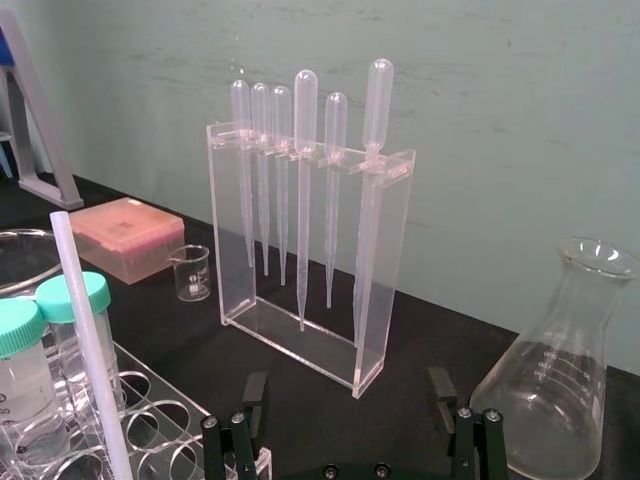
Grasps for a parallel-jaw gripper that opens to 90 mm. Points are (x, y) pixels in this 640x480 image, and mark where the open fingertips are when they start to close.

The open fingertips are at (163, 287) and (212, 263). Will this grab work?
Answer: Yes

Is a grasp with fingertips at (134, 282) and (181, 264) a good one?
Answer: No

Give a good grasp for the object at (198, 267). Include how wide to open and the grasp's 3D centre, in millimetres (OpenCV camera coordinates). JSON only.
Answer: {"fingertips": [[168, 285], [214, 267]], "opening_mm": 54, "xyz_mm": [-141, 32, 422]}

